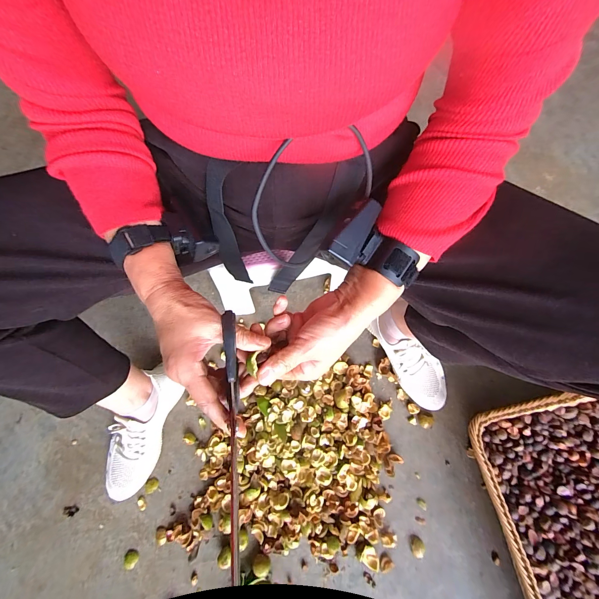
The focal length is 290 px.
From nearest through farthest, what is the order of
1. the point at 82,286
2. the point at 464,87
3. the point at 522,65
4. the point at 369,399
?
1. the point at 522,65
2. the point at 464,87
3. the point at 82,286
4. the point at 369,399

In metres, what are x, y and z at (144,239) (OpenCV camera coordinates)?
(-0.152, -0.059, 0.286)

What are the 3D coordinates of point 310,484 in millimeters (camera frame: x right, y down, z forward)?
(20, 341, 538)

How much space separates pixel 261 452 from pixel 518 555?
16.65 inches

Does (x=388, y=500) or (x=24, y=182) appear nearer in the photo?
(x=24, y=182)

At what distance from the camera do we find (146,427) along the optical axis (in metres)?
0.515

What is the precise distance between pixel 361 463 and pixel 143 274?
510 millimetres

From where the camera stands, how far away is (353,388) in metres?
0.591

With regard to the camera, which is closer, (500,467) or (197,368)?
(197,368)

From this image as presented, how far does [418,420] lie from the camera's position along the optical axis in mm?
586

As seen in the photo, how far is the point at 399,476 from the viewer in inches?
22.04

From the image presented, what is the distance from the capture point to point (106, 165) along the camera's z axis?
27.6cm

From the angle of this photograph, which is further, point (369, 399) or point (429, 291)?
point (369, 399)

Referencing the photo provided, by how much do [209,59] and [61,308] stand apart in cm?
28.5

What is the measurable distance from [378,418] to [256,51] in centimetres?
59.9

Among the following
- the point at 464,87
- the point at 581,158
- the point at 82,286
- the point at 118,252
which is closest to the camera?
the point at 464,87

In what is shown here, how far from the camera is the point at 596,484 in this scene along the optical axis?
20.10 inches

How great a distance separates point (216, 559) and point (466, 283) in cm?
62.0

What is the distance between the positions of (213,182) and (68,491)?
25.62 inches

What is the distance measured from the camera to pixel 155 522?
21.19 inches

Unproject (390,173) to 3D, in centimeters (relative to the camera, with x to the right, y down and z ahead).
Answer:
(10.9, -15.0, 34.7)

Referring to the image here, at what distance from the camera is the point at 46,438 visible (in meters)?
0.582

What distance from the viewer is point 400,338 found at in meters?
0.539
